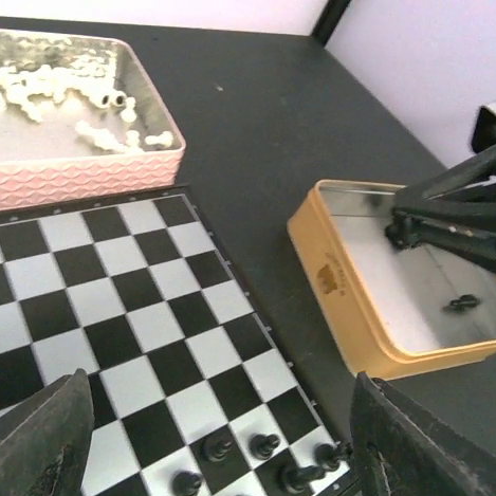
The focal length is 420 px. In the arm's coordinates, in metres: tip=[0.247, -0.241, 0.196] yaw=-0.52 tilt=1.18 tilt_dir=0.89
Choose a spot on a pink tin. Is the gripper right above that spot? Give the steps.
Pink tin: pixel (48, 134)
Going straight down, the gripper lands: below the picture
Error right in the picture ~ -0.112 m
Error up in the picture ~ 0.296 m
Picture right, in the arm's axes = (cos(yaw), sin(yaw)) = (cos(-0.52), sin(-0.52)) = (0.868, -0.497)
Picture up, in the arm's axes = (-sin(yaw), cos(yaw)) = (0.497, 0.868)
Move = error right * picture right + error up * picture up = -0.112 * (0.868, -0.497) + 0.296 * (0.497, 0.868) = (0.050, 0.313) m
Goal = tip + move = (0.247, -0.241) + (0.050, 0.313) = (0.297, 0.072) m
Distance to move = sqrt(0.050**2 + 0.313**2) = 0.317 m
Lined up (within 0.02 m)? 0.317 >= 0.02, so no
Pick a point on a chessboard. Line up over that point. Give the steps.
Chessboard: pixel (121, 290)
Going straight down, the gripper lands: below the picture
Error right in the picture ~ -0.018 m
Error up in the picture ~ 0.137 m
Picture right, in the arm's axes = (cos(yaw), sin(yaw)) = (cos(-0.52), sin(-0.52)) = (0.868, -0.497)
Picture up, in the arm's axes = (-sin(yaw), cos(yaw)) = (0.497, 0.868)
Move = error right * picture right + error up * picture up = -0.018 * (0.868, -0.497) + 0.137 * (0.497, 0.868) = (0.052, 0.128) m
Goal = tip + move = (0.247, -0.241) + (0.052, 0.128) = (0.299, -0.113) m
Distance to move = sqrt(0.052**2 + 0.128**2) = 0.138 m
Lined up to begin with (within 0.02 m)? 0.138 >= 0.02, so no
